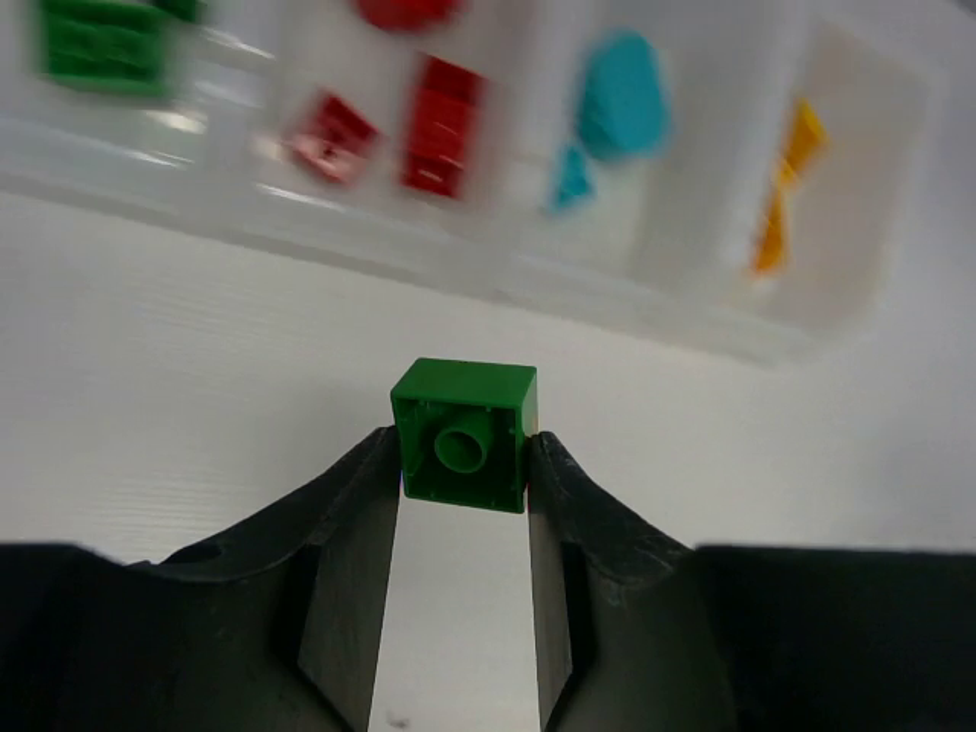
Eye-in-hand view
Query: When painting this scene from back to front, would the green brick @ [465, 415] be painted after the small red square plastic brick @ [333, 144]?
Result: yes
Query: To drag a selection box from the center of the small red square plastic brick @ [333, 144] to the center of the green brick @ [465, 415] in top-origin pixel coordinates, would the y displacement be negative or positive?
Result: positive
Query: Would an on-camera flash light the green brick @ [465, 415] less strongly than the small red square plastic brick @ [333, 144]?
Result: no
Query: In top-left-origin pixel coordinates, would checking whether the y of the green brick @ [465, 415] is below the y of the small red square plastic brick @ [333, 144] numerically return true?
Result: no
